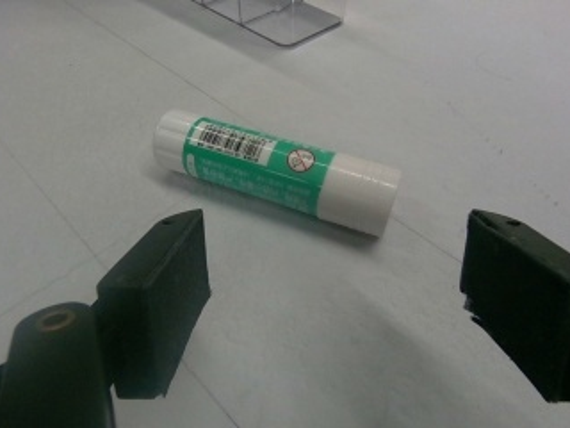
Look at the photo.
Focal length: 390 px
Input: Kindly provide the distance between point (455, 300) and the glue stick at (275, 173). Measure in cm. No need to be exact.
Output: 8 centimeters.
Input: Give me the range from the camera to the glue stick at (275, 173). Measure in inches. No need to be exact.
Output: 6 inches.
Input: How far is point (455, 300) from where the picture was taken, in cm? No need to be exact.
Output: 13 centimeters.
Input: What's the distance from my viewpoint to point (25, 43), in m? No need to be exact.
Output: 0.25 meters.
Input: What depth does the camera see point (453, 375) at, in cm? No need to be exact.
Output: 12 centimeters.
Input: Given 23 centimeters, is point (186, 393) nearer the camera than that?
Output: Yes.
